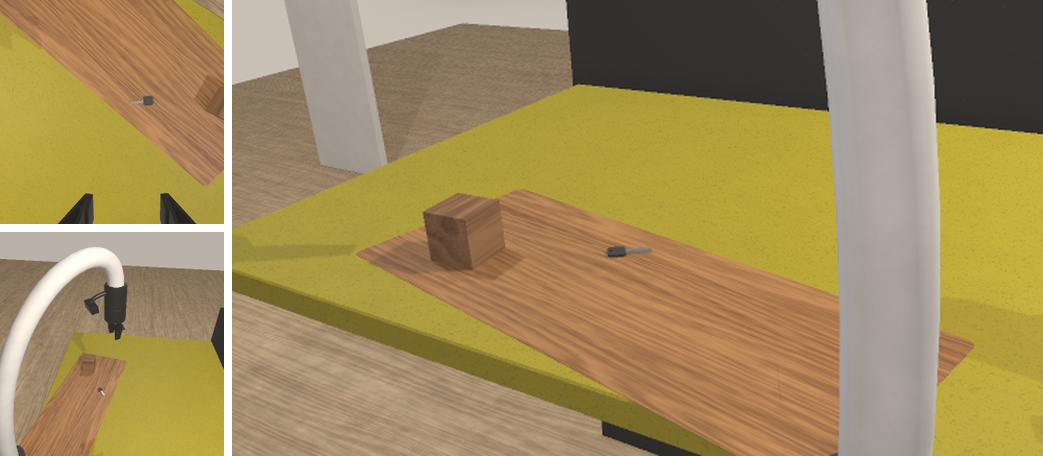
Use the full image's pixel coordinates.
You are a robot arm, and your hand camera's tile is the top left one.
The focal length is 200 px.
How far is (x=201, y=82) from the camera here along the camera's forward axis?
1.261ft

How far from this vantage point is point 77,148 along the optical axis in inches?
16.75

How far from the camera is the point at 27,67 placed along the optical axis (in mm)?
403

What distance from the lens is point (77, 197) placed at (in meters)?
0.45

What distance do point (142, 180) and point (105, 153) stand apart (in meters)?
0.10

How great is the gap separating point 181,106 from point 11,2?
381 mm

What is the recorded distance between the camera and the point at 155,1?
366 mm

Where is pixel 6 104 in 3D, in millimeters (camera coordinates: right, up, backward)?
(-214, 14, -419)

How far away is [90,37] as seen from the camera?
0.39 meters

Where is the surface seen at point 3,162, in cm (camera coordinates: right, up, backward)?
(-23.1, -10.8, -44.1)

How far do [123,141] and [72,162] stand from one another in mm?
118

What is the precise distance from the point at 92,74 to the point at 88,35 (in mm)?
76

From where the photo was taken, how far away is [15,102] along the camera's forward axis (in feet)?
1.37

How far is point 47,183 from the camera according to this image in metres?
0.44
